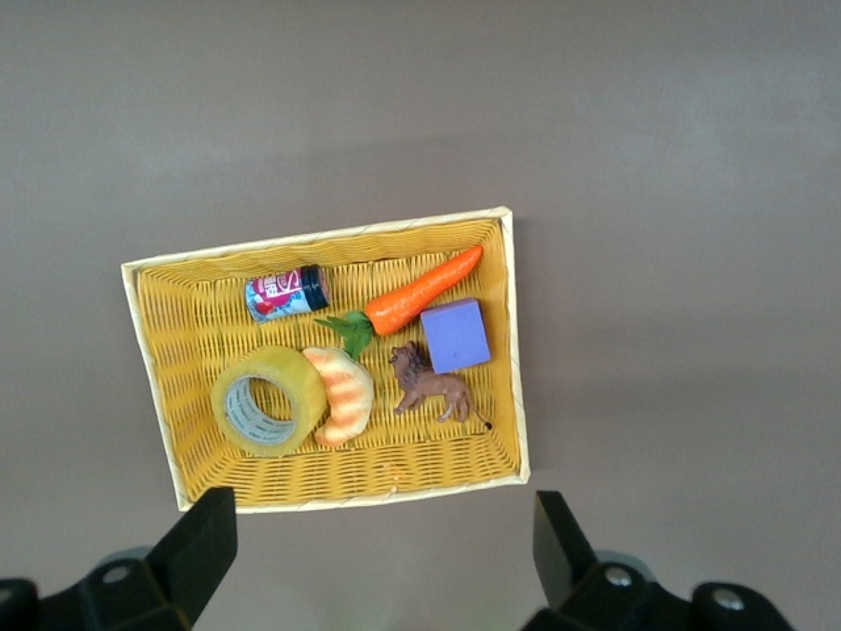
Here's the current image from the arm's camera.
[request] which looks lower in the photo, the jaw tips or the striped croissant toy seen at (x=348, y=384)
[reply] the jaw tips
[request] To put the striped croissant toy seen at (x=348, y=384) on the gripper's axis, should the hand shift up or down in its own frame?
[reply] down
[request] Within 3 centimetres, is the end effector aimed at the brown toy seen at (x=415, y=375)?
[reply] no
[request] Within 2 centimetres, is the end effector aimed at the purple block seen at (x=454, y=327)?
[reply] no
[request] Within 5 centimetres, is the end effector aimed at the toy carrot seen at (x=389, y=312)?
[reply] yes
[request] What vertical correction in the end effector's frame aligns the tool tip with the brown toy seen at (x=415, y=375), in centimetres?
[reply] 4.8 centimetres down
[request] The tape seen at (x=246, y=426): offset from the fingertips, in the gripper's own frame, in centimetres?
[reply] 18.0 centimetres left, 10.5 centimetres down and 38.5 centimetres forward
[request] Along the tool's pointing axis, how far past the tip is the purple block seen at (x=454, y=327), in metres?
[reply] 0.354 metres
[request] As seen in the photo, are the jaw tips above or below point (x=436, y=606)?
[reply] above
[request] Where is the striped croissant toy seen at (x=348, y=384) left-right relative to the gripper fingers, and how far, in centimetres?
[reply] 6.6 centimetres left
